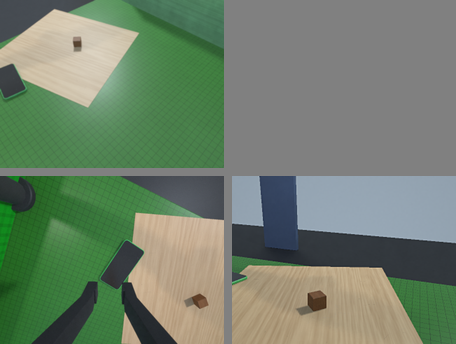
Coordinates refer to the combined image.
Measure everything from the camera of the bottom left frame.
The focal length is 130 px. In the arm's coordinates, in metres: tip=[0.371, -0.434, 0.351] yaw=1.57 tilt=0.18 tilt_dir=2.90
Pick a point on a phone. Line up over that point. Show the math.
Phone: pixel (122, 264)
Going straight down, the gripper lands at: (108, 250)
Offset right in the picture ≈ 0.043 m
Offset up in the picture ≈ -0.044 m
Picture right, in the arm's axes = (cos(yaw), sin(yaw)) = (cos(1.57), sin(1.57)) = (0.001, 1.000)
Picture up, in the arm's axes = (-sin(yaw), cos(yaw)) = (-1.000, 0.001)
Move = offset right · picture right + offset up · picture up = 0.043 · (0.001, 1.000) + (-0.044) · (-1.000, 0.001) = (0.044, 0.043) m
Target = tip + move = (0.371, -0.434) + (0.044, 0.043) = (0.415, -0.391) m
Distance to move = √(0.044² + 0.043²) = 0.062 m
Lined up before the move (within 0.02 m)? 0.062 ≥ 0.02, so no
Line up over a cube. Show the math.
Cube: pixel (200, 301)
Going straight down, the gripper lands at: (108, 250)
Offset right in the picture ≈ 0.299 m
Offset up in the picture ≈ -0.158 m
Picture right, in the arm's axes = (cos(yaw), sin(yaw)) = (cos(1.57), sin(1.57)) = (0.001, 1.000)
Picture up, in the arm's axes = (-sin(yaw), cos(yaw)) = (-1.000, 0.001)
Move = offset right · picture right + offset up · picture up = 0.299 · (0.001, 1.000) + (-0.158) · (-1.000, 0.001) = (0.158, 0.299) m
Target = tip + move = (0.371, -0.434) + (0.158, 0.299) = (0.529, -0.135) m
Distance to move = √(0.158² + 0.299²) = 0.338 m
Lined up before the move (within 0.02 m)? 0.338 ≥ 0.02, so no
